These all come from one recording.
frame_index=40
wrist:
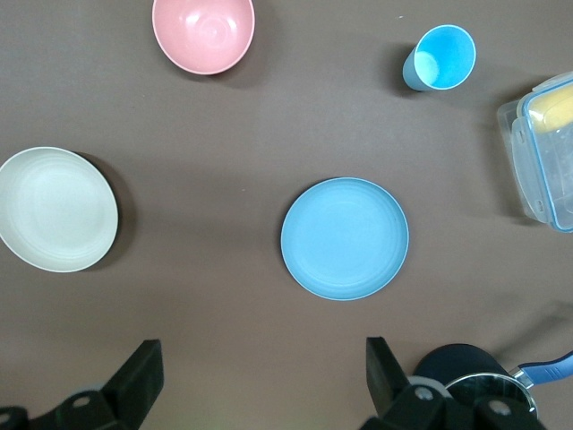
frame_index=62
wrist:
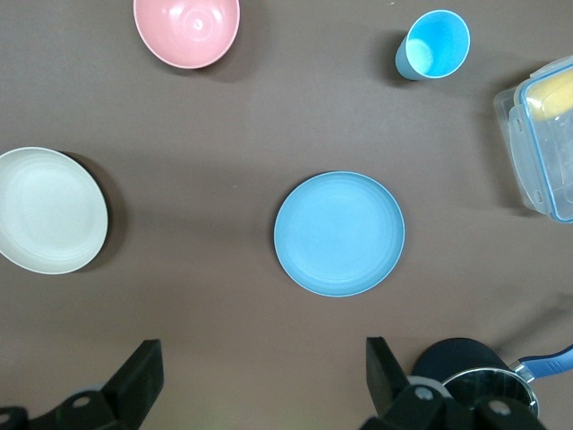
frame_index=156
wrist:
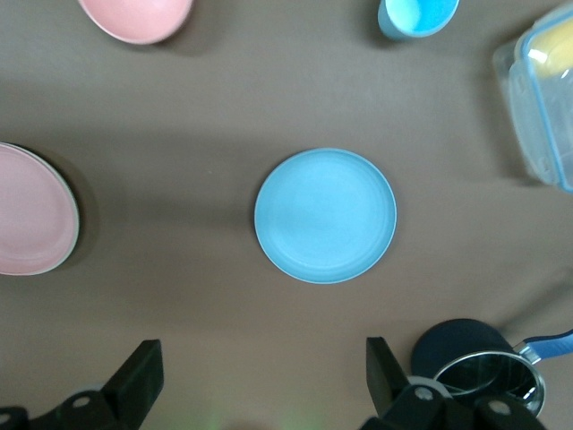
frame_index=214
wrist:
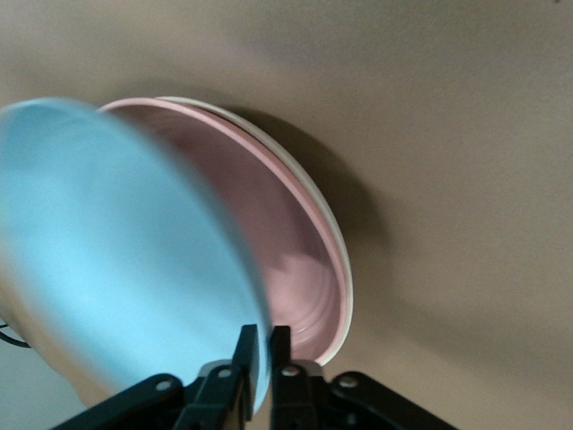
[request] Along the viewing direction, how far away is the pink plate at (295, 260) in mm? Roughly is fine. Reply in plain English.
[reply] The distance between the camera and the pink plate at (295, 260) comes out to 220 millimetres.
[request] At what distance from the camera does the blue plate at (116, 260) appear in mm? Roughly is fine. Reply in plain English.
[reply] The camera is separated from the blue plate at (116, 260) by 217 millimetres.
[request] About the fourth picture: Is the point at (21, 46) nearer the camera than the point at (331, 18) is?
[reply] no
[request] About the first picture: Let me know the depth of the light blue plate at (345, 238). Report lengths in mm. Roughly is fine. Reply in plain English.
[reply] The z-distance from the camera to the light blue plate at (345, 238) is 564 millimetres.
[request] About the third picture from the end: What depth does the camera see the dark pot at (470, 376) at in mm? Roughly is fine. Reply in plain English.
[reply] The camera sees the dark pot at (470, 376) at a depth of 516 millimetres.
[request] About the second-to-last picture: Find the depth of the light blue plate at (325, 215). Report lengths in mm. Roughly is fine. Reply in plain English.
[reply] The range from the camera to the light blue plate at (325, 215) is 510 millimetres.
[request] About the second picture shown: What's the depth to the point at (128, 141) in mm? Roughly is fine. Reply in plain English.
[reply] The picture puts the point at (128, 141) at a depth of 529 millimetres.
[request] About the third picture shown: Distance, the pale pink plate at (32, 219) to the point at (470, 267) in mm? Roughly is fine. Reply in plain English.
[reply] The straight-line distance between the pale pink plate at (32, 219) and the point at (470, 267) is 670 millimetres.
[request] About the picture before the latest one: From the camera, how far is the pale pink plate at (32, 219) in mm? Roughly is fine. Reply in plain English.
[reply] The pale pink plate at (32, 219) lies at roughly 514 millimetres from the camera.
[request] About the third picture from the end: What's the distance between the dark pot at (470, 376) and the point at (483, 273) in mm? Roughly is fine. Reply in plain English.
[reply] The direct distance between the dark pot at (470, 376) and the point at (483, 273) works out to 162 millimetres.
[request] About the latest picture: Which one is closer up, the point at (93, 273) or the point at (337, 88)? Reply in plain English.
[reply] Of the point at (93, 273) and the point at (337, 88), the camera is closer to the point at (337, 88).
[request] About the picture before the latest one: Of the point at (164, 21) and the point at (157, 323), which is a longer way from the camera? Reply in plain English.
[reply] Ranking the point at (164, 21) and the point at (157, 323) by depth, the farther comes out as the point at (157, 323).
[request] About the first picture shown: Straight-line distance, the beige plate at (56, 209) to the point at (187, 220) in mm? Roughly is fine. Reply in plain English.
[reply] The beige plate at (56, 209) and the point at (187, 220) sit about 210 millimetres from each other.
